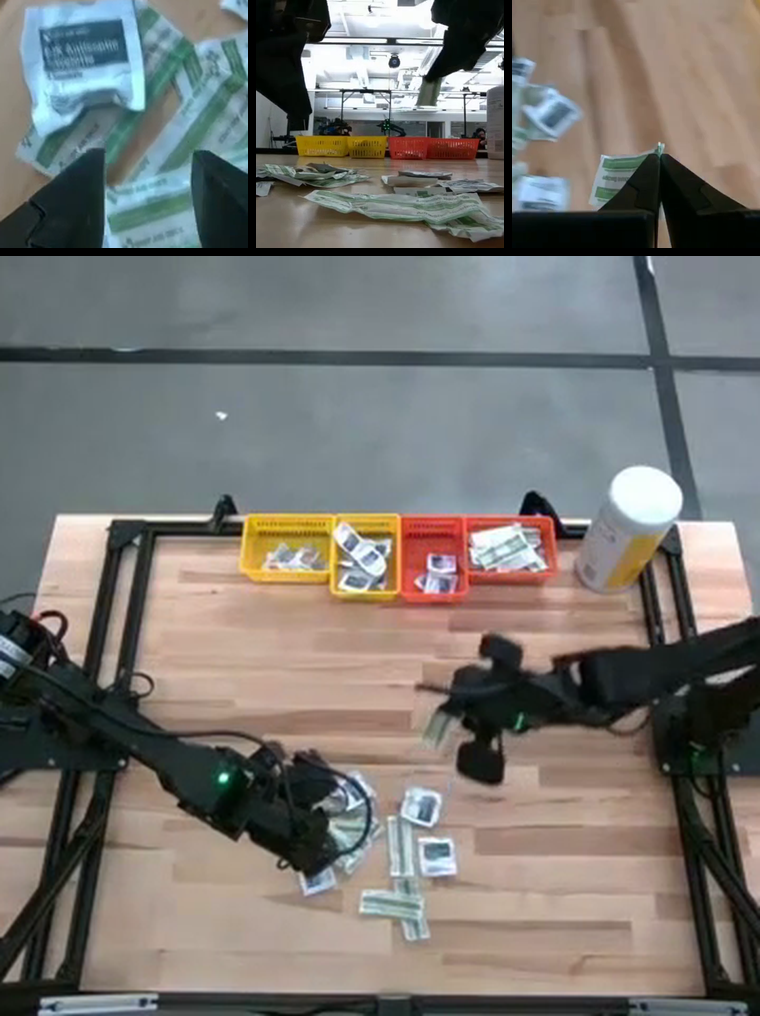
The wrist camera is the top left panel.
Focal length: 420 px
Input: Distance from camera to the square at (x=81, y=57): does it exceed 0.07 m? (yes/no)
Output: yes
Input: For the spot at pixel (x=228, y=185) and the spot at pixel (x=66, y=71), whose distance to the camera is larger?
Output: the spot at pixel (x=66, y=71)
Input: How far is the spot at pixel (x=125, y=125) from where the picture was taken? (in metres) A rough figure will do.
Output: 0.17 m
Input: How far into the scene is the spot at pixel (x=224, y=30), counting from the camera? (in metres) A rough figure will do.
Output: 0.18 m
Input: Report the depth value at the spot at pixel (x=198, y=136). (in metres) A rough figure will do.
Output: 0.17 m
Input: How far from the camera would you say the spot at pixel (x=143, y=31) is? (in metres) A rough figure will do.
Output: 0.18 m
Input: Does the gap between the lens and the spot at pixel (x=215, y=201) exceed 0.054 m? (yes/no)
Output: yes
